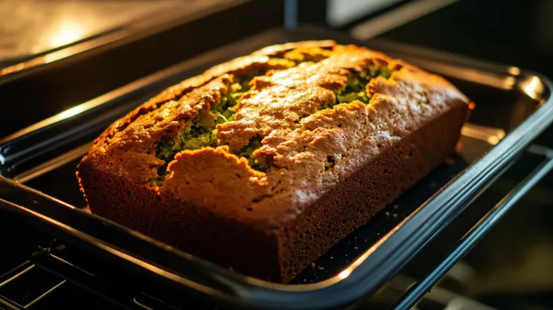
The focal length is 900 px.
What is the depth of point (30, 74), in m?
0.524
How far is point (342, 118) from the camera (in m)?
0.487
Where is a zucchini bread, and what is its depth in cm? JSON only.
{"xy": [273, 154], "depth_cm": 45.2}
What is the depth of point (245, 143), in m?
0.463
